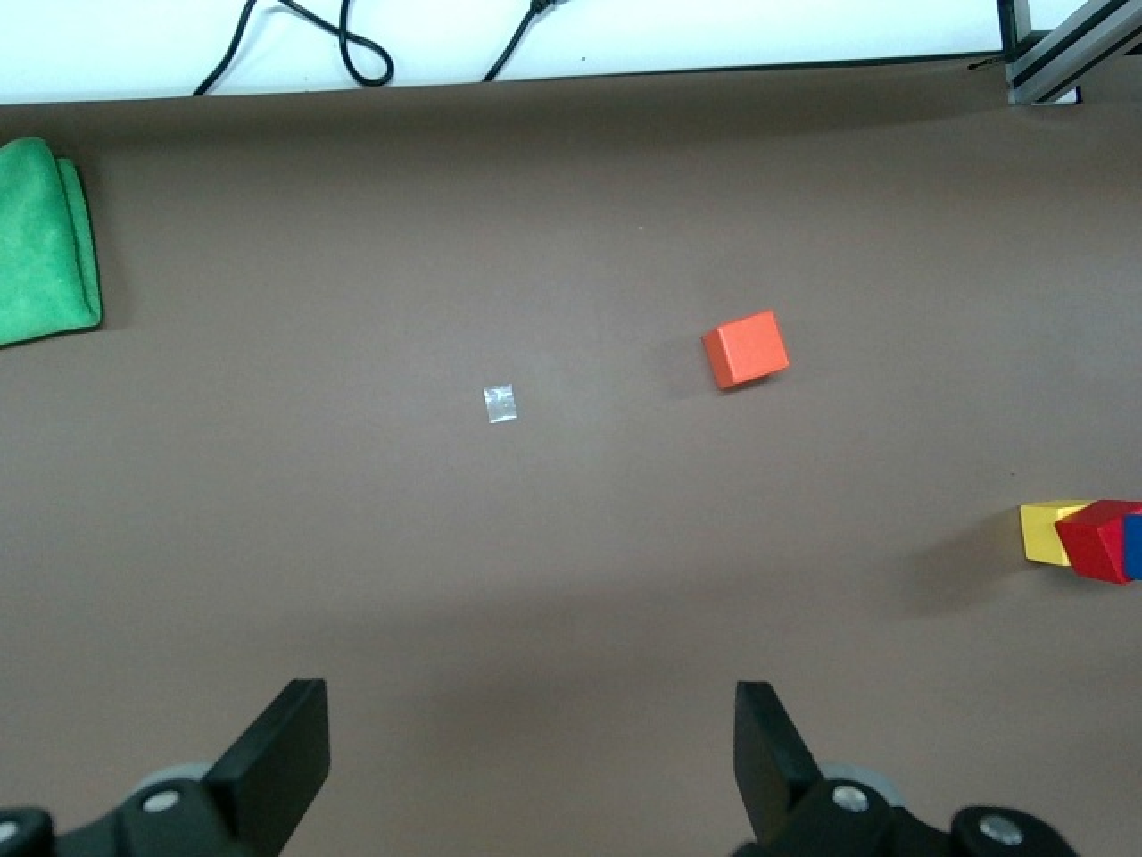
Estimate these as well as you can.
Tell me the width of the orange-red cube in the real world.
(1) 3.3 cm (2) 6.3 cm (3) 1.8 cm (4) 11.7 cm
(2)
In three-dimensional space, how far apart are the yellow block seen at (1050, 534) and the orange-red cube seen at (743, 347)?
(1) 31.6 cm (2) 53.1 cm
(1)
How much distance separates the camera from the orange-red cube?
(1) 56.1 cm (2) 26.5 cm (3) 12.5 cm (4) 5.9 cm
(1)
